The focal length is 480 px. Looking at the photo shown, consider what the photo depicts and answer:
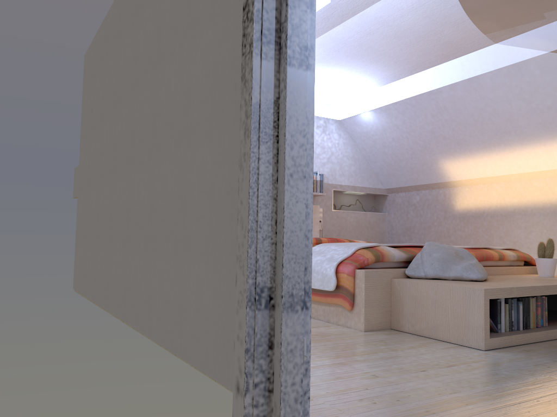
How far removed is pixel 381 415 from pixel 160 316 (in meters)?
1.32

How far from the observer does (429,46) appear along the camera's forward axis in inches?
180

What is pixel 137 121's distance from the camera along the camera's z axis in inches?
118

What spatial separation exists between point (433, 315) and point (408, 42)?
2.82 meters

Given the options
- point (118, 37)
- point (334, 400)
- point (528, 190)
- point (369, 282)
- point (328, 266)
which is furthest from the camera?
point (528, 190)

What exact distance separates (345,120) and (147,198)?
14.3ft

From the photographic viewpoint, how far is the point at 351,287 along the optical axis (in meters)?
2.90

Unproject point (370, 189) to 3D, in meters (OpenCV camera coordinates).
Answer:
(1.32, -0.28, 6.91)

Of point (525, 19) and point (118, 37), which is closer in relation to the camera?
point (118, 37)

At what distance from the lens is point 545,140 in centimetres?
479

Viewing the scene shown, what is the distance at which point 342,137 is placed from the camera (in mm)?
6689

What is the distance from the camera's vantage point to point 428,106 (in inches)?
216

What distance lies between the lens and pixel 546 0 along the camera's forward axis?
3.65 m

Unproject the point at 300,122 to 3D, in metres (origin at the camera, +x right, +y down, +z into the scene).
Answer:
(0.06, -0.24, 1.34)

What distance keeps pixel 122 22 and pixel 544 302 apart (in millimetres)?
3358

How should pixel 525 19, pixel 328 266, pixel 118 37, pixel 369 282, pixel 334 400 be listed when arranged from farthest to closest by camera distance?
pixel 525 19 → pixel 118 37 → pixel 328 266 → pixel 369 282 → pixel 334 400

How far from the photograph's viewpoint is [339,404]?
5.08 feet

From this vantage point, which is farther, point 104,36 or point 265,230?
point 104,36

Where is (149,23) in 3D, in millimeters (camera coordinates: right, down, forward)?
(-773, -1112, 2887)

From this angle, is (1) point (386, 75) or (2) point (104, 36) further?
(1) point (386, 75)

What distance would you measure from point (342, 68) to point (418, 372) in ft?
12.7

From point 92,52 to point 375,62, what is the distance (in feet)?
9.19

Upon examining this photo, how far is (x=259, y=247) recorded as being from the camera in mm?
1292
